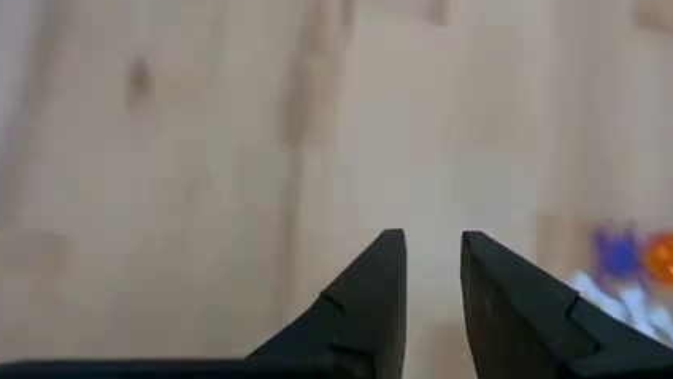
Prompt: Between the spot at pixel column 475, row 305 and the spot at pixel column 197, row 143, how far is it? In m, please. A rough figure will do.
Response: 0.15 m.

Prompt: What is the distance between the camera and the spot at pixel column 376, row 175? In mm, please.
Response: 214 mm.

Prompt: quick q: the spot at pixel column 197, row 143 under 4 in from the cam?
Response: No.

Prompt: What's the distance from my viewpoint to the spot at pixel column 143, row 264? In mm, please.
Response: 209 mm.

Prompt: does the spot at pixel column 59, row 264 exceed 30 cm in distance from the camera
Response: No.

